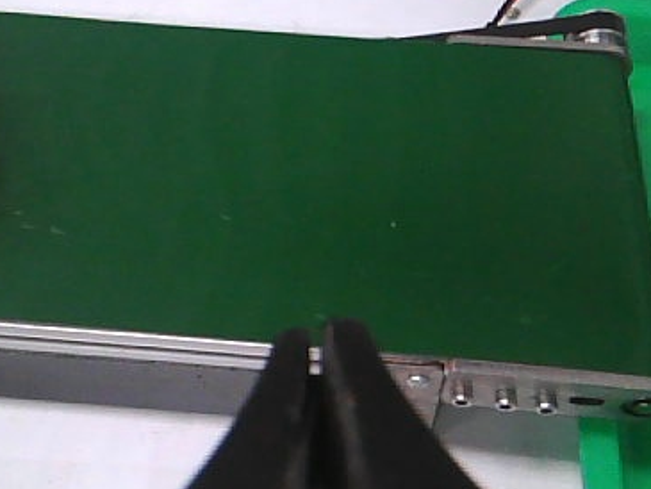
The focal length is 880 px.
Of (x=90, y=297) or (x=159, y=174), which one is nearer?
(x=90, y=297)

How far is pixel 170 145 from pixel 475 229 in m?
0.125

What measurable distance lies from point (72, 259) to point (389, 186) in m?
0.123

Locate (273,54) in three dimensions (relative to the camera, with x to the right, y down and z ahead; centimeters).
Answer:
(-2.3, -8.3, 37.6)

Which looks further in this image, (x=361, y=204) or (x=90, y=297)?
(x=361, y=204)

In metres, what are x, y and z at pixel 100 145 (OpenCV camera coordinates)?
(-0.090, -0.040, 0.350)

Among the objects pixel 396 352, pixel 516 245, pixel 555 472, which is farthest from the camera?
pixel 555 472

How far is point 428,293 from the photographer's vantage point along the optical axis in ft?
1.043

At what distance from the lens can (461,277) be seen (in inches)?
12.65

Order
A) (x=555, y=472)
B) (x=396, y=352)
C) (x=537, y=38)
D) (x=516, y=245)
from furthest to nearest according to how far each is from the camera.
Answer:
(x=537, y=38) > (x=555, y=472) > (x=516, y=245) > (x=396, y=352)

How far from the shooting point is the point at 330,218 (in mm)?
334

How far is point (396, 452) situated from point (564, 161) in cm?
28.4

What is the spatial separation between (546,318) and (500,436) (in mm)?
70

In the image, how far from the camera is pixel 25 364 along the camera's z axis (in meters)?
0.330

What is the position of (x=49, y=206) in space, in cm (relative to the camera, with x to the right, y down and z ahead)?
(-10.5, -1.5, 33.5)

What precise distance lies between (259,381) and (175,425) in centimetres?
27.6

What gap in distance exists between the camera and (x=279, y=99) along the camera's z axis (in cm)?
36.3

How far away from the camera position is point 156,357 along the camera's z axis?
31.2cm

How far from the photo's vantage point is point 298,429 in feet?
0.290

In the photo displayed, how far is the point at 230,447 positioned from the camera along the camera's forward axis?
0.085m

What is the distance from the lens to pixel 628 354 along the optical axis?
305mm
